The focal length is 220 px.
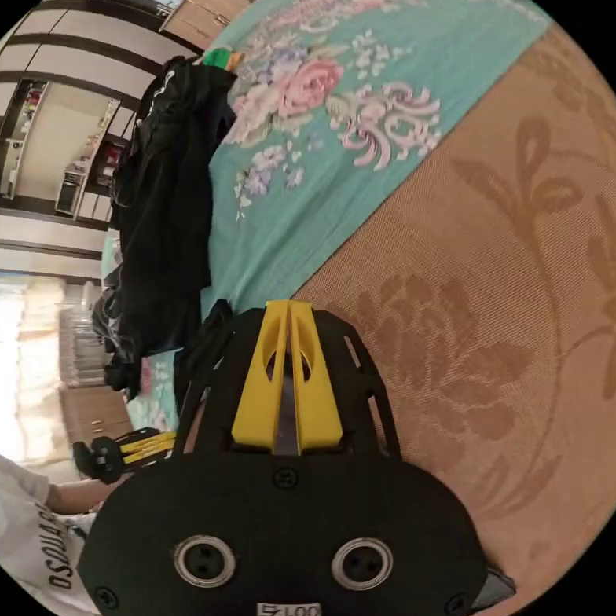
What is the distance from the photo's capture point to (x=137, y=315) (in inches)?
10.82

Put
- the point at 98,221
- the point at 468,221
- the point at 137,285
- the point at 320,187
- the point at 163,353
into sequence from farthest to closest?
the point at 98,221 > the point at 163,353 > the point at 137,285 > the point at 320,187 > the point at 468,221

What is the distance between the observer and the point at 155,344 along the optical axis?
12.97 inches

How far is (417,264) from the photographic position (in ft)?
0.592

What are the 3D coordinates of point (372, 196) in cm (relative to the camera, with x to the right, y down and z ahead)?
(6.5, -10.7, 19.6)

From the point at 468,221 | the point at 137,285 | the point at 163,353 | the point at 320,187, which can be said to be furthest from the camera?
the point at 163,353

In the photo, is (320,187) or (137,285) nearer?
(320,187)

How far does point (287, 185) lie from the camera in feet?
0.785

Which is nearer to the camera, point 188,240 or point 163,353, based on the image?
point 188,240

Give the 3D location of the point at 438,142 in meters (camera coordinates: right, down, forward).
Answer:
(0.130, -0.156, 0.156)

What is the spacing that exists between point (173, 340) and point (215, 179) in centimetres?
27.6

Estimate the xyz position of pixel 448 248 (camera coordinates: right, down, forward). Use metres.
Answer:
(0.122, -0.050, 0.166)

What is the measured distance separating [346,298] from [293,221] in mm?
103

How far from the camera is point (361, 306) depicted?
0.676ft

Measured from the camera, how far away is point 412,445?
0.567ft

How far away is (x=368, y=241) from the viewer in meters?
0.203

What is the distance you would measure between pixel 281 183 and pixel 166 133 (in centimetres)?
31.4

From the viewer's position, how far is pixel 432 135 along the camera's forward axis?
0.515 feet

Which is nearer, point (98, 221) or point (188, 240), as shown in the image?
point (188, 240)

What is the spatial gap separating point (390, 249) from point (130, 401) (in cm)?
77.9

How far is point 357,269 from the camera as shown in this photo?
20.8 centimetres

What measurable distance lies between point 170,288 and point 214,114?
13.61 inches

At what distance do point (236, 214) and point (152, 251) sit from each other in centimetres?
14.5
